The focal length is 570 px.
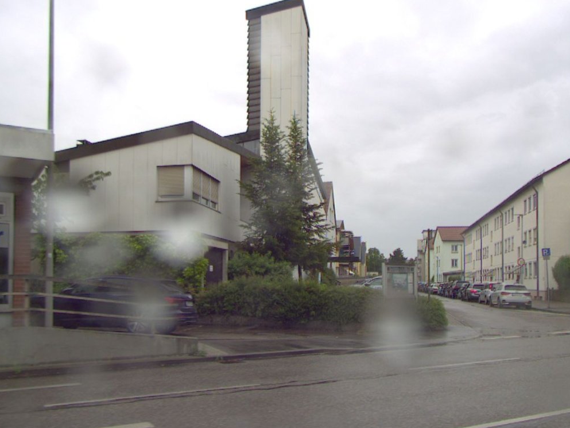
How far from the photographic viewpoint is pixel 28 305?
9759 millimetres

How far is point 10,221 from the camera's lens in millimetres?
11228

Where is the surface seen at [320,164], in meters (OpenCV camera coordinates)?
(1.81, -2.48, 30.33)

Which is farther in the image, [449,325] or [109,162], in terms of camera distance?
[109,162]

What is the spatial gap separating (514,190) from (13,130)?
49569mm

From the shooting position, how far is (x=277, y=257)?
26031 millimetres

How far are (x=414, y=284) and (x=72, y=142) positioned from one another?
1461 centimetres

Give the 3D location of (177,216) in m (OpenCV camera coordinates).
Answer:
(-4.28, 0.09, 22.18)

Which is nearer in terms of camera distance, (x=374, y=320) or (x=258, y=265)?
(x=374, y=320)

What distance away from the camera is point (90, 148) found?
75.7 ft

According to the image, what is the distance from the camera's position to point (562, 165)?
4390 cm

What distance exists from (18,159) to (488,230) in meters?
63.0

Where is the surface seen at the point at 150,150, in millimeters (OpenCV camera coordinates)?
(-5425, -2421, 22652)

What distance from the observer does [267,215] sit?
25.3 m

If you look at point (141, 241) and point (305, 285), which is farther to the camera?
point (141, 241)

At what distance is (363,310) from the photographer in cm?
1713

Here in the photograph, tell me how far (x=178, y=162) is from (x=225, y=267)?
4.45 metres

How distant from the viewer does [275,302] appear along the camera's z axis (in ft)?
57.5

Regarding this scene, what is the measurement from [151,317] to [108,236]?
29.5ft

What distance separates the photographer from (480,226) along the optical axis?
72662 mm

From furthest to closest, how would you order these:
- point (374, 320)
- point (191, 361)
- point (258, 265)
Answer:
point (258, 265) > point (374, 320) > point (191, 361)

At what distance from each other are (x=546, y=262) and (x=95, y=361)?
40.4 meters

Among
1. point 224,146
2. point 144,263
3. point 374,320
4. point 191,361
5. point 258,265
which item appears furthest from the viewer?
point 224,146
